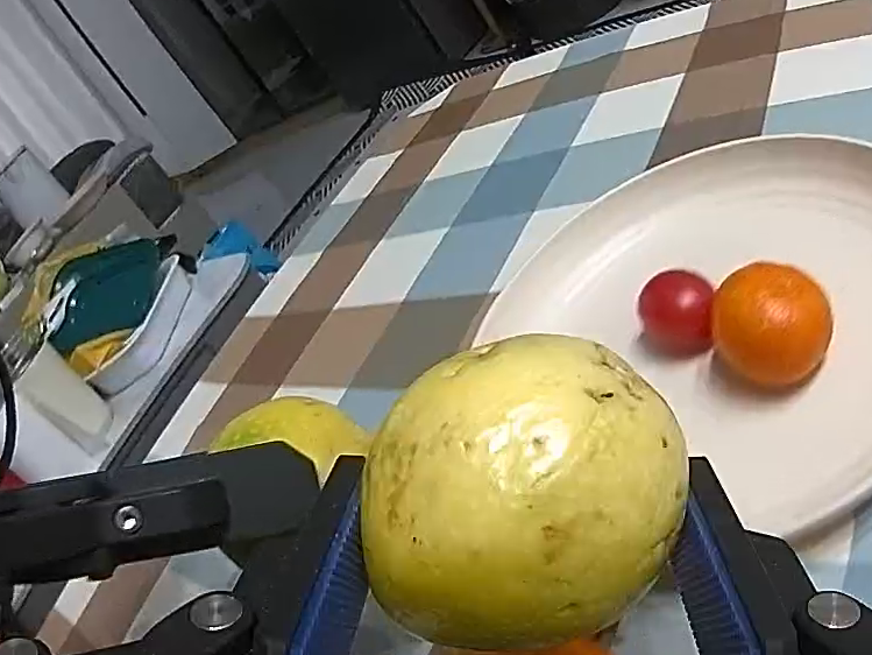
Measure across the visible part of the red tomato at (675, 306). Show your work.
True size ≈ 3.5 cm
Endpoints: (675, 269), (675, 357)
Size in pixels = 357 − 269 = 88 px
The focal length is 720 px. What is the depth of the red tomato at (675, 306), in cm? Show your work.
Depth = focal length × true size / size in pixels = 720 × 3.5 / 88 = 28.6 cm
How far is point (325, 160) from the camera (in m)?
2.615
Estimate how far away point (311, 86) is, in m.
3.131
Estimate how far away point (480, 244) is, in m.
0.451
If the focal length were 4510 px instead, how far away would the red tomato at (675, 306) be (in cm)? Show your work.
Depth = focal length × true size / size in pixels = 4510 × 3.5 / 88 = 179.4 cm
